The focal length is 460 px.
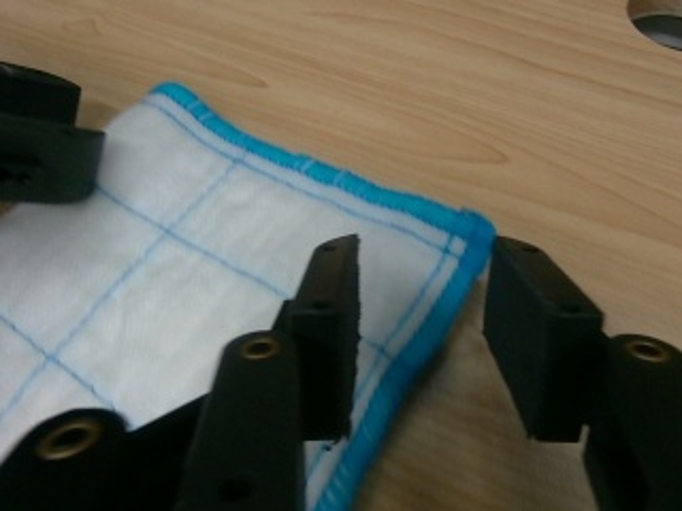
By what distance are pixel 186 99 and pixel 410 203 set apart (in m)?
0.098

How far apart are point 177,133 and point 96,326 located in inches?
3.02

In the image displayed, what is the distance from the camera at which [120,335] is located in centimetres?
14.1

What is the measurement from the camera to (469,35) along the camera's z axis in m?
0.187

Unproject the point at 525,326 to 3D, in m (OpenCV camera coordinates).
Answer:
(0.032, 0.012, 0.078)

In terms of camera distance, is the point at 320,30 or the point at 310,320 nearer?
the point at 310,320

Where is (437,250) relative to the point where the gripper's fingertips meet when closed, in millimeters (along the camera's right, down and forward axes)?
(9, -8, 17)

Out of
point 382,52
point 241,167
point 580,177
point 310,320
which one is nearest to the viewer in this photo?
point 310,320

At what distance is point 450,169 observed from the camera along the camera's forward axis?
0.505 feet

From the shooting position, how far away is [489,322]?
0.100 m

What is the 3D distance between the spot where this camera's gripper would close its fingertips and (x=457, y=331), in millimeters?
25

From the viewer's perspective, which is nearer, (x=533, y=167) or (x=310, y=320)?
(x=310, y=320)

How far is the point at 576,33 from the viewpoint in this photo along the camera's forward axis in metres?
0.179

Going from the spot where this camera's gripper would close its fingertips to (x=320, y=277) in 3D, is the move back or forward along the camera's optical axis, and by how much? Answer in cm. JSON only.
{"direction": "back", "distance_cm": 2.8}

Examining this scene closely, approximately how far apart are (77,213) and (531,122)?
0.530 ft

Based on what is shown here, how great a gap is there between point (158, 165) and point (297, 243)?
65 mm

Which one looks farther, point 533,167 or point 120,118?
point 120,118

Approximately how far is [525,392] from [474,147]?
3.98 inches

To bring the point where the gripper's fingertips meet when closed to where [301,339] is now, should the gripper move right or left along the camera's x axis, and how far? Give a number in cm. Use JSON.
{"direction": "left", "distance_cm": 2.4}

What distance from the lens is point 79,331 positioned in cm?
14.3

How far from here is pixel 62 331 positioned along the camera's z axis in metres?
0.144

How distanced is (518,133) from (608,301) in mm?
67

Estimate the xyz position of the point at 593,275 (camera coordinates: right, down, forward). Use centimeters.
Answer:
(7.3, 0.6, 12.8)

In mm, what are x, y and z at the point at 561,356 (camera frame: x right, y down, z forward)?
(35, 16, 70)

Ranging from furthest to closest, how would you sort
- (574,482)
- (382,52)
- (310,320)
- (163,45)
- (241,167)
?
(163,45) → (382,52) → (241,167) → (574,482) → (310,320)

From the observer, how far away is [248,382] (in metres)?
0.064

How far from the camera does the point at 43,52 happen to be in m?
0.218
